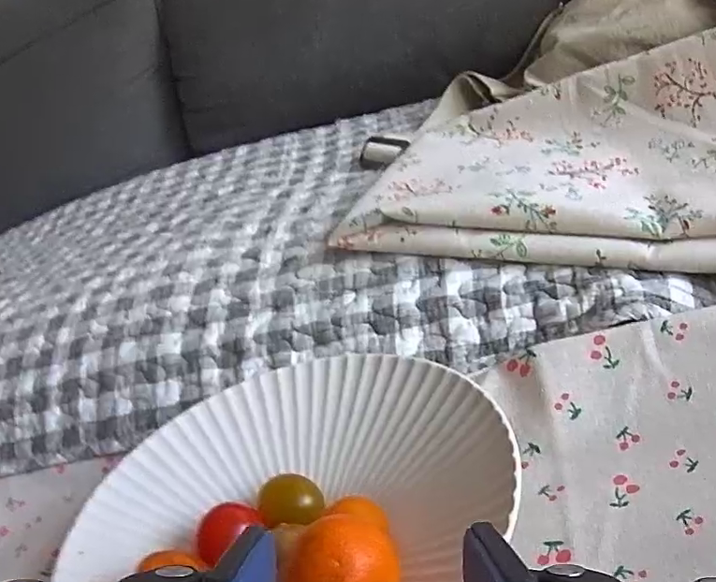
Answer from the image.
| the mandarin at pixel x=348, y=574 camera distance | 22cm |
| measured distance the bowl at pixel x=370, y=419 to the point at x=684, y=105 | 32cm |
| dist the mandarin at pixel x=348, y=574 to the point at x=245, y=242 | 33cm |
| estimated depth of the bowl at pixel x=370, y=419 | 34cm |
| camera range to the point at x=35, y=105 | 94cm |
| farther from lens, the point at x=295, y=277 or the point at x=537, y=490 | the point at x=295, y=277 |
